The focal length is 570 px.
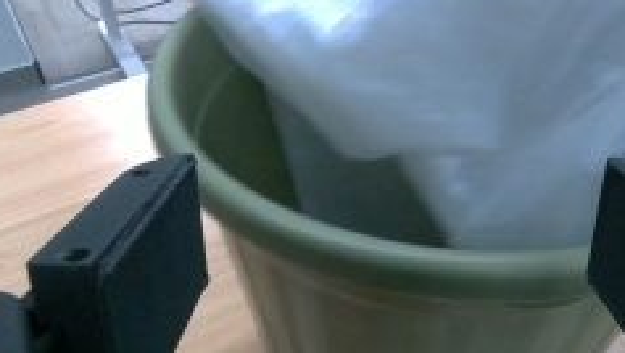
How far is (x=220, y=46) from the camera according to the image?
0.813 ft

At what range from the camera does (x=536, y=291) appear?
0.430 feet

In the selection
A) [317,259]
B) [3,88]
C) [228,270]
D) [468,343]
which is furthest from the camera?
[3,88]

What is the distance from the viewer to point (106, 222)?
0.270 ft

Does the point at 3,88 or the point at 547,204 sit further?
the point at 3,88

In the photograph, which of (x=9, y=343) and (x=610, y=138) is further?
(x=610, y=138)

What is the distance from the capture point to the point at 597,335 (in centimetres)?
18.1

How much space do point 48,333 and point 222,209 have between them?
0.081m

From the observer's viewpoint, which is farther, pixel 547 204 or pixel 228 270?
pixel 228 270

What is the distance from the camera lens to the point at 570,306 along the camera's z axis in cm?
15.6

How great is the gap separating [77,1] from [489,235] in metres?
2.380

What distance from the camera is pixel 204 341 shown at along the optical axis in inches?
13.73

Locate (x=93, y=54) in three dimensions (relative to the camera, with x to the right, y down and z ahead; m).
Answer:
(-0.709, -0.398, 1.969)

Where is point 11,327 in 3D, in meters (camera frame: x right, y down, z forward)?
(-0.034, 0.017, 0.068)

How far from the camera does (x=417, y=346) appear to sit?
0.552 feet

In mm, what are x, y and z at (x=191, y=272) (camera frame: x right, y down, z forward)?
(-21, 17, 103)

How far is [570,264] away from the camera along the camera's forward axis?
131 millimetres

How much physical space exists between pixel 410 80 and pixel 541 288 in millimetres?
73

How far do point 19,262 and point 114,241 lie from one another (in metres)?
0.379

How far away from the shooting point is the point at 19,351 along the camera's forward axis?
64mm

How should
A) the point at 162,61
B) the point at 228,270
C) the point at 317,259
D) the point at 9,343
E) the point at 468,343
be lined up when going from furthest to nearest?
the point at 228,270
the point at 162,61
the point at 468,343
the point at 317,259
the point at 9,343

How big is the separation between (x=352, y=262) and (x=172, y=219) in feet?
0.175

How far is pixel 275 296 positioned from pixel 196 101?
0.284ft
